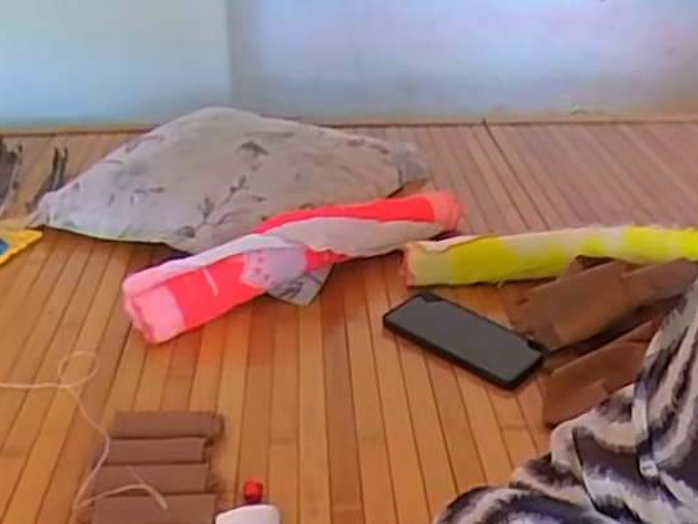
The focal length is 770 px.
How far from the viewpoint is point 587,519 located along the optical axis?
31.4cm

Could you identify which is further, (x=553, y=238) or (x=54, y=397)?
(x=553, y=238)

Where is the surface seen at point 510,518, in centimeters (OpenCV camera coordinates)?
(6.7, 10.6, 32.2)

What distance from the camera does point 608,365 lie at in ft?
2.388

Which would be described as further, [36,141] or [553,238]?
[36,141]

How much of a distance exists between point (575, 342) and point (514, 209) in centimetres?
45.6

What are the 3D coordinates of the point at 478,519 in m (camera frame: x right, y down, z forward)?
(0.055, 0.110, 0.332)

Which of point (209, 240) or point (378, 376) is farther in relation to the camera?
point (209, 240)

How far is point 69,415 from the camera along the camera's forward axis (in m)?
0.720

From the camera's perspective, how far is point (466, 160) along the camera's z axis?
121.8 cm

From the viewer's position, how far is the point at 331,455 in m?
0.672

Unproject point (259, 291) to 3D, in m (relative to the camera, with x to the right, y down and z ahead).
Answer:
(-0.099, 0.033, 0.858)

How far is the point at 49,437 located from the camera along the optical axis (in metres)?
0.699

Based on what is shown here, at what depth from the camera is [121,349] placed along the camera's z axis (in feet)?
2.602

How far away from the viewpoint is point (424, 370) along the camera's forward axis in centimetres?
78.4

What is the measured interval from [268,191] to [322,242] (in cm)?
12.5

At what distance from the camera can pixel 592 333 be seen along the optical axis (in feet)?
2.538

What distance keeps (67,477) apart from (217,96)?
1244mm

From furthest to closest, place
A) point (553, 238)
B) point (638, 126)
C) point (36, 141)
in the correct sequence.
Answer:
point (638, 126)
point (36, 141)
point (553, 238)

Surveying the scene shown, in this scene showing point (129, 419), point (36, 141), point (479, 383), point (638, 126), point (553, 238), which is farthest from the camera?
point (638, 126)

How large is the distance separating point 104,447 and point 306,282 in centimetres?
32.3

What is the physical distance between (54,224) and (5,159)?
224 millimetres

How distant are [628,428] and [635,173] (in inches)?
42.29
